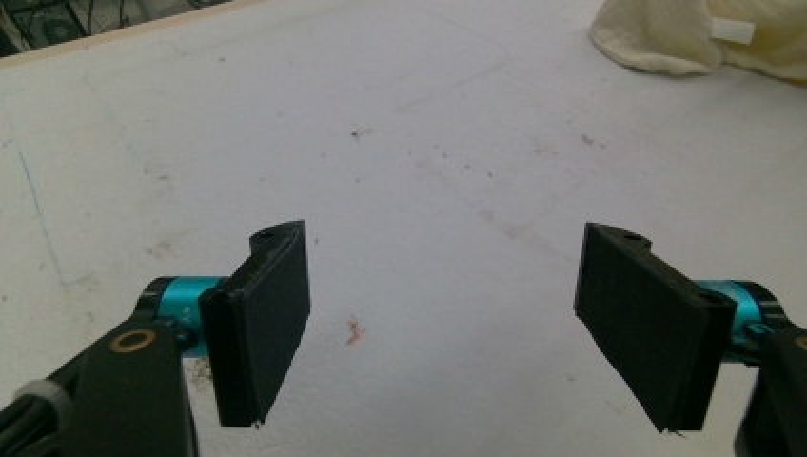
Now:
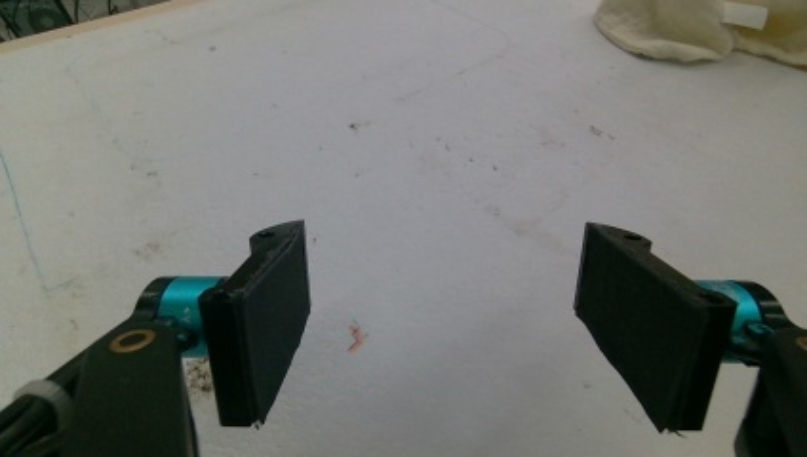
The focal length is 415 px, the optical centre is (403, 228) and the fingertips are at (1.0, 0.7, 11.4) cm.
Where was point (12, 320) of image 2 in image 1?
[32, 312]
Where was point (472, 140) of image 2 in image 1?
[468, 147]
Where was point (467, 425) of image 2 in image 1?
[459, 415]
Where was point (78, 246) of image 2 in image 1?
[94, 244]
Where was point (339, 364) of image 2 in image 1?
[338, 357]
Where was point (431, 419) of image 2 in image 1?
[424, 408]
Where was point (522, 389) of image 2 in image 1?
[513, 382]
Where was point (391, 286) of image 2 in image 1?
[388, 285]
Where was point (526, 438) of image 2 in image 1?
[516, 428]
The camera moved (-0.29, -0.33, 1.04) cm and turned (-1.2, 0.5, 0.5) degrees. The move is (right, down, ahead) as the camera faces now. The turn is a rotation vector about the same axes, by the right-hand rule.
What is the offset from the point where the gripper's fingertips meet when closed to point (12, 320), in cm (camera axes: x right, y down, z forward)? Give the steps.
Same point in image 1: (32, 312)
Lens distortion: small
With the camera's turn undone = (32, 312) rotated by (1.2, -0.5, -0.5) degrees = (28, 307)
Disparity in x = 28 − 12 = 16 px
Pixels from centre = 28 − 403 = -375 px
Depth = (focal length × move right − pixels from centre × move ahead) ÷ disparity = (415 × (-0.29) − (-375) × 1.04) ÷ 16 = (-120.35 − (-390)) ÷ 16 = 269.65 ÷ 16 = 16.9 cm
Right of the camera ≈ -16.1 cm
Down from the camera ≈ 3.8 cm
From the fingertips = (right, down, depth) − fingertips = (-16.1, 3.8, 16.9) − (1.0, 0.7, 11.4) = (-17.1, 3.1, 5.5) cm
Would closing now pinch that exact spot? no
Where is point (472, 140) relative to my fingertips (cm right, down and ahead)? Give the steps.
Same point in image 1: (468, 147)
Lens distortion: small
With the camera's turn undone = (468, 147) rotated by (1.2, -0.5, -0.5) degrees = (464, 138)
Disparity in x = 464 − 472 = -8 px, too small to triangulate
Estimated depth ≈ 24.6 cm
Right of the camera = (x − centre x) × depth ÷ focal length = (472 − 403) × 24.6 ÷ 415 = 4.1 cm
Down from the camera = (y − centre y) × depth ÷ focal length = (140 − 228) × 24.6 ÷ 415 = -5.2 cm
From the fingertips = (right, down, depth) − fingertips = (4.1, -5.2, 24.6) − (1.0, 0.7, 11.4) = (3.1, -5.9, 13.2) cm
Would closing now pinch that exact spot? no
